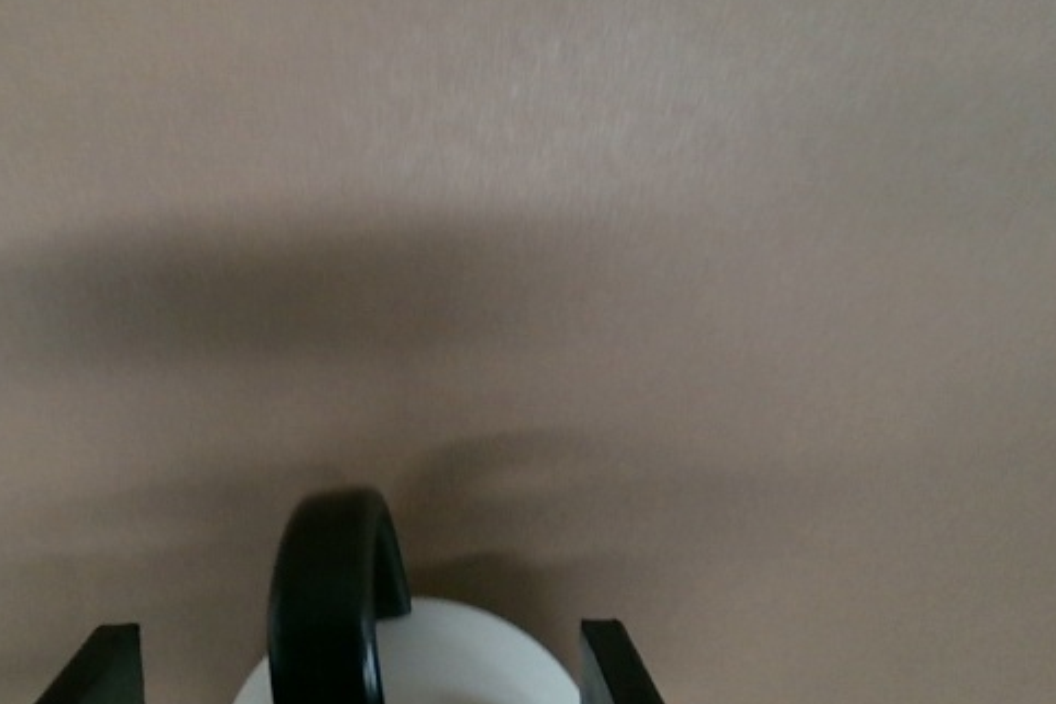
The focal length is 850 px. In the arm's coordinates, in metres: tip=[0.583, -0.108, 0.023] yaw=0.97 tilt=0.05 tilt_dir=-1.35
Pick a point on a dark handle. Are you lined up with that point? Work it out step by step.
Dark handle: at (335, 676)
Where the gripper would land: (360, 645)
Gap right in the image: about 0.000 m
Gap up in the image: about 0.016 m (measured parallel to the ground, though from here the point appears below the landing spot)
Image right, in the arm's axes = (cos(yaw), sin(yaw)) = (cos(0.97), sin(0.97)) = (0.565, 0.825)
Image up, in the arm's axes = (-sin(yaw), cos(yaw)) = (-0.825, 0.565)
Move = gap right * image right + gap up * image up = 0.000 * (0.565, 0.825) + 0.016 * (-0.825, 0.565) = (-0.013, 0.009) m
Target = tip + move = (0.583, -0.108) + (-0.013, 0.009) = (0.570, -0.099) m
Distance to move = sqrt((-0.013)^2 + 0.009^2) = 0.016 m
Lined up (within 0.02 m)? 0.016 < 0.02, so yes
